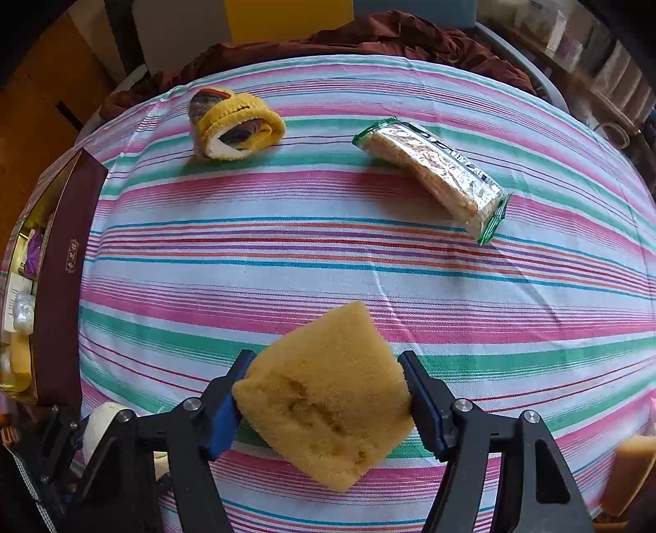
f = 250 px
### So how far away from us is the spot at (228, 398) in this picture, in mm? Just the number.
79

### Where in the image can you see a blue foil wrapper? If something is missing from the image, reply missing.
missing

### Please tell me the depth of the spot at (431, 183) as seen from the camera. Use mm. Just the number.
128

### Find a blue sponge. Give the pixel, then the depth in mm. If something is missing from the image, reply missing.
missing

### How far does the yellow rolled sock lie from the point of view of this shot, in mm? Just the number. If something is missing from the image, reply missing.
139

